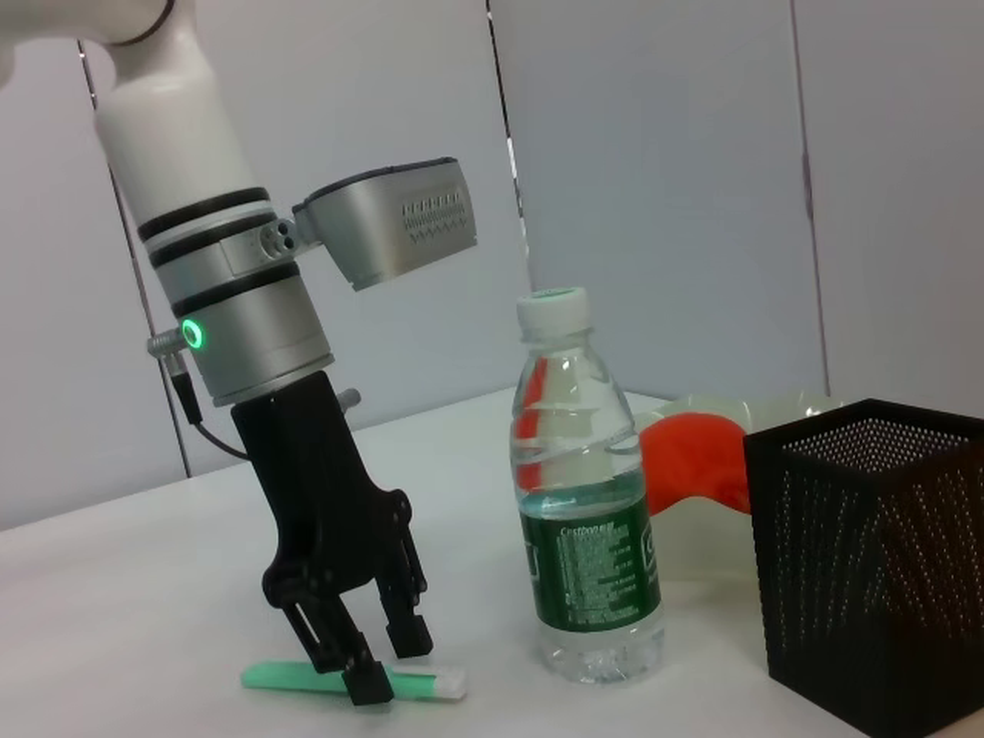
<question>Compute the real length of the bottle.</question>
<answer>approximately 17.9 cm</answer>
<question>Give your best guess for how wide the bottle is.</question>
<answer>approximately 5.7 cm</answer>
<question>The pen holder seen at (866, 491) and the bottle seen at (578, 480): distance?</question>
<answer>approximately 11.9 cm</answer>
